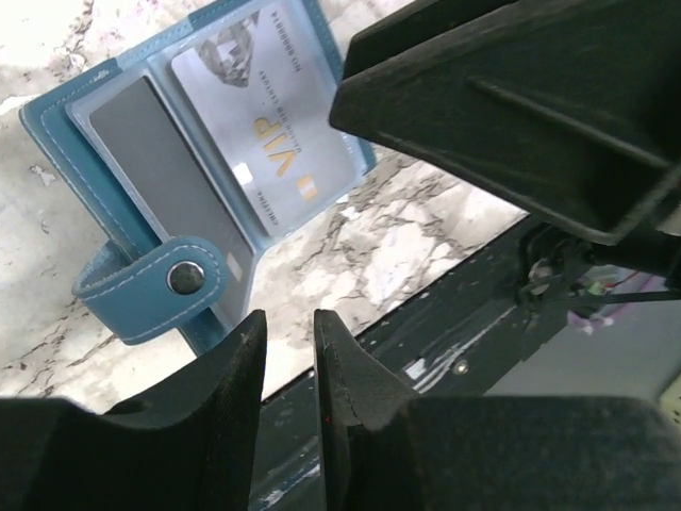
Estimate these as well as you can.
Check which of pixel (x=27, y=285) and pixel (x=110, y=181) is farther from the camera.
Pixel (x=27, y=285)
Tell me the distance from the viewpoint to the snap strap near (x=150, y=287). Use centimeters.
11.7 cm
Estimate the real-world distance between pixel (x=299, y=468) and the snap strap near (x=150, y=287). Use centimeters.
20.5 cm
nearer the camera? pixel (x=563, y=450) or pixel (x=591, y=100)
Pixel (x=563, y=450)
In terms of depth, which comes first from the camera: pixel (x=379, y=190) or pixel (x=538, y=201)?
Pixel (x=538, y=201)
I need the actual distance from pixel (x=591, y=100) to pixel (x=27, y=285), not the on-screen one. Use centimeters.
19.4 cm
